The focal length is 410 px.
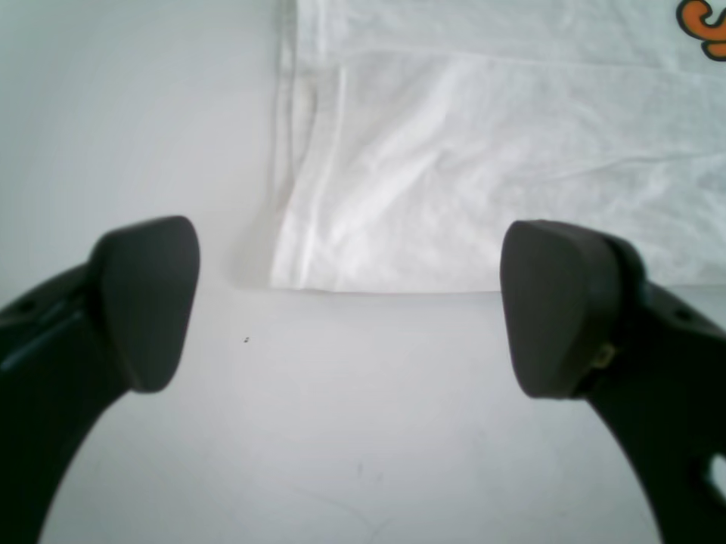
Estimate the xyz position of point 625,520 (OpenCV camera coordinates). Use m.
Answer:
(0.108, 0.103, 0.169)

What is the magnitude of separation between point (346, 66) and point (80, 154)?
0.178m

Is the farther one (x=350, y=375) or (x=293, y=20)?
(x=293, y=20)

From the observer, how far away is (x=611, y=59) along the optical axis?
0.259 metres

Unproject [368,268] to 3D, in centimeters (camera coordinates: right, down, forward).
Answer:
(0.3, -0.2, 21.5)

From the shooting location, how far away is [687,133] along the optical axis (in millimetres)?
236

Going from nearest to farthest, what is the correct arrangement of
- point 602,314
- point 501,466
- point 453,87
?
point 602,314 → point 501,466 → point 453,87

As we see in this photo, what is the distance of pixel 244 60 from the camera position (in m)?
0.271

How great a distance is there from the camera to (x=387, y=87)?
10.03 inches

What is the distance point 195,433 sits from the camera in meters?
0.192

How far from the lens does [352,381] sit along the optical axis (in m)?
0.195

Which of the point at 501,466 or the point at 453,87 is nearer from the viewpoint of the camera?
the point at 501,466

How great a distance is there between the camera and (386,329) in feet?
0.665

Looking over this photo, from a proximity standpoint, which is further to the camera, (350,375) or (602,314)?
(350,375)

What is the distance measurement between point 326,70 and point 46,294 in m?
0.236

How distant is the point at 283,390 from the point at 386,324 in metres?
0.059

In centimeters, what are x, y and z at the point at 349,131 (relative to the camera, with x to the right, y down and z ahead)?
(-0.8, -8.4, 24.6)

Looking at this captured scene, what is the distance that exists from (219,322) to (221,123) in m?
0.129

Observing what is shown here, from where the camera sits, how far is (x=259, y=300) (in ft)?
0.700

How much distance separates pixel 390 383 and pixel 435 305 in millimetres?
44

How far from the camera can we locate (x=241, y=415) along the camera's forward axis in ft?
0.634

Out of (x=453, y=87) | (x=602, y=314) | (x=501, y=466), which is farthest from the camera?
(x=453, y=87)

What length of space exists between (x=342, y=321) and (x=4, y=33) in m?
0.348
